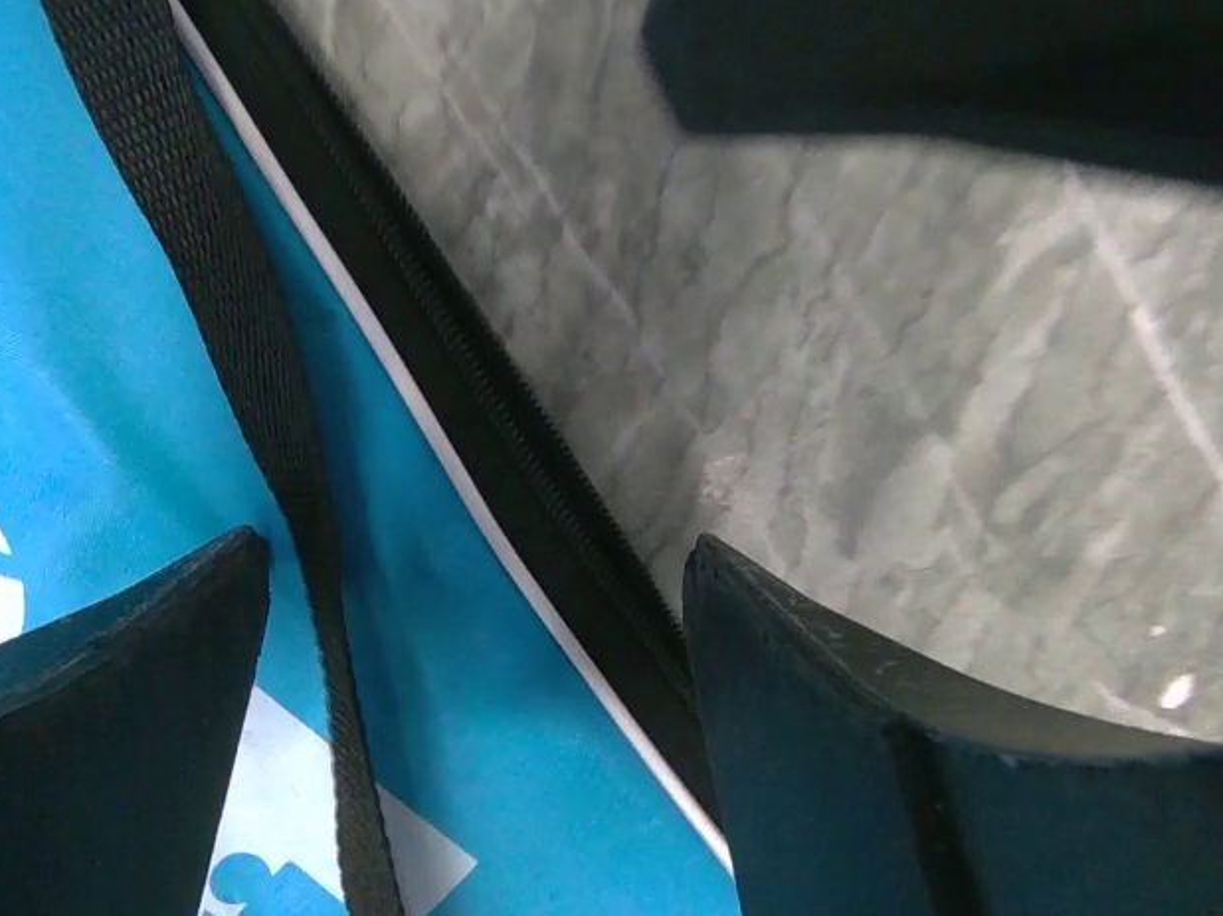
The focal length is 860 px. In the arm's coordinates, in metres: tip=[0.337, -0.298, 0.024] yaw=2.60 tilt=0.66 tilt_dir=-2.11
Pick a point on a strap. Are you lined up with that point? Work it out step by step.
Strap: pixel (107, 6)
Where the gripper would land if lowered straight down: (476, 540)
Error right in the picture: about -0.055 m
Error up in the picture: about 0.084 m
Picture right, in the arm's axes = (cos(yaw), sin(yaw)) = (cos(2.60), sin(2.60)) = (-0.857, 0.516)
Picture up, in the arm's axes = (-sin(yaw), cos(yaw)) = (-0.516, -0.857)
Move = error right * picture right + error up * picture up = -0.055 * (-0.857, 0.516) + 0.084 * (-0.516, -0.857) = (0.004, -0.100) m
Target = tip + move = (0.337, -0.298) + (0.004, -0.100) = (0.341, -0.398) m
Length of the move = sqrt(0.004^2 + (-0.100)^2) = 0.100 m
Lined up (within 0.02 m)? 0.100 >= 0.02, so no
